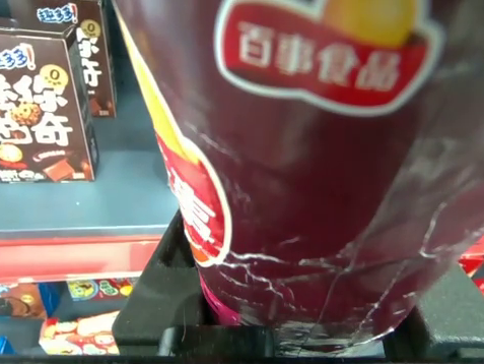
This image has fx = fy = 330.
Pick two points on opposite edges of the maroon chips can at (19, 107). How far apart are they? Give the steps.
Actual size ~ 14.7 cm
Opposite edges: (3, 19), (33, 181)
Apparent size = sqrt((33 - 3)**2 + (181 - 19)**2) = 165 px
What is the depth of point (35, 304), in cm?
59.4
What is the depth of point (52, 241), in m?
0.29
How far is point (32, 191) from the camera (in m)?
0.33
